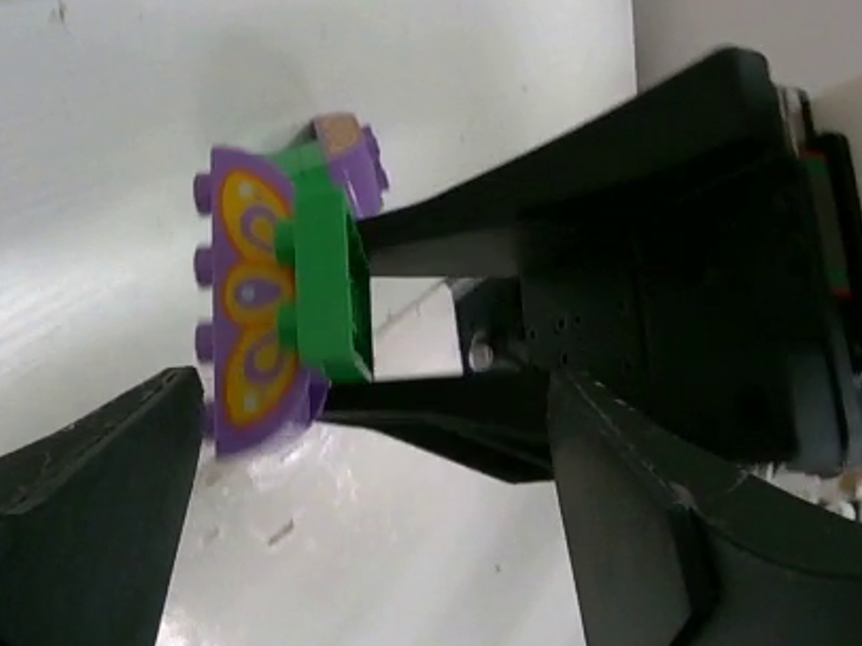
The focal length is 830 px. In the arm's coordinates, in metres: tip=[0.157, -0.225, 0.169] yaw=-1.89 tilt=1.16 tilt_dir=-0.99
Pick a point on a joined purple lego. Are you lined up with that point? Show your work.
Joined purple lego: pixel (245, 304)
Where the gripper would land if lowered straight down: (310, 374)
Error right in the image ≈ -0.008 m
Error up in the image ≈ 0.013 m
Image right, in the arm's axes = (cos(yaw), sin(yaw)) = (cos(-1.89), sin(-1.89)) = (-0.314, -0.949)
Image up, in the arm's axes = (-sin(yaw), cos(yaw)) = (0.949, -0.314)
Move = error right × image right + error up × image up = -0.008 × (-0.314, -0.949) + 0.013 × (0.949, -0.314) = (0.015, 0.004) m
Goal = tip + move = (0.157, -0.225) + (0.015, 0.004) = (0.172, -0.221) m
Distance to move = √(0.015² + 0.004²) = 0.016 m
Lined up (within 0.02 m)? 0.016 < 0.02, so yes
